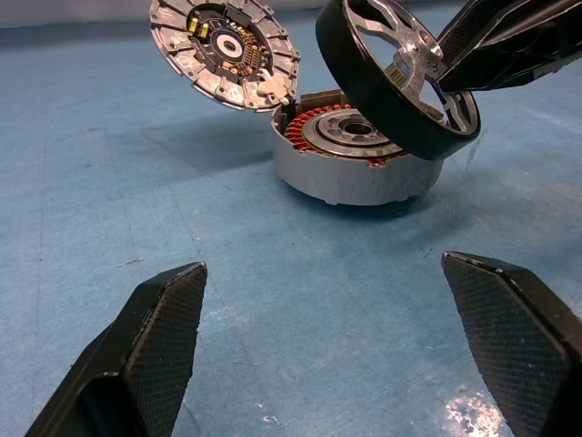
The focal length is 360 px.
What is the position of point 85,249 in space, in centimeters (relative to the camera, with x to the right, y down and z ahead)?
(-9.4, 1.3, 16.1)

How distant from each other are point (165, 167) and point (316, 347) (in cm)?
14.5

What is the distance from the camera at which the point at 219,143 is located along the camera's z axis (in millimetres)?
240

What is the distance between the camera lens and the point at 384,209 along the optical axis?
189mm

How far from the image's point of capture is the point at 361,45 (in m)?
0.13

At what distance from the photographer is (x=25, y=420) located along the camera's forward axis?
0.11 m

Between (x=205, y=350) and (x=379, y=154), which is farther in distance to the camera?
(x=379, y=154)

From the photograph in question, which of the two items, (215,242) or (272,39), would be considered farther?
(272,39)

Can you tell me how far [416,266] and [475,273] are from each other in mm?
76

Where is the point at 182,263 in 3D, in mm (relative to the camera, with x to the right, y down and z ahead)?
(-48, 19, 156)

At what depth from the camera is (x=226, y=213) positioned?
18.3 centimetres

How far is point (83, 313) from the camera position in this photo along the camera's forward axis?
0.14 m

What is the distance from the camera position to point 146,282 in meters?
0.08

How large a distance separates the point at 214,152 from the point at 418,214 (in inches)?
5.16

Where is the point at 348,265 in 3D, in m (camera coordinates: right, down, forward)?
(0.025, 0.020, 0.158)

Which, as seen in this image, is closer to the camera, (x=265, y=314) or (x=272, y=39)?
(x=265, y=314)

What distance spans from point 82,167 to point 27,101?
0.13 meters

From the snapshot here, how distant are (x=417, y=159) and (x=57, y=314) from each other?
164mm

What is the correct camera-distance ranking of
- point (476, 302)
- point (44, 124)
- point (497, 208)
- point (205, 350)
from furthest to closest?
point (44, 124) > point (497, 208) > point (205, 350) > point (476, 302)

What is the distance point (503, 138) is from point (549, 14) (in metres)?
0.17

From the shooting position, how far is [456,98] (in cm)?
16.0

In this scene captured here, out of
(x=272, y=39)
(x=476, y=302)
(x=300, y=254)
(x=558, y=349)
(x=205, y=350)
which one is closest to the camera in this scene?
(x=558, y=349)

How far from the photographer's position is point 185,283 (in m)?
0.09
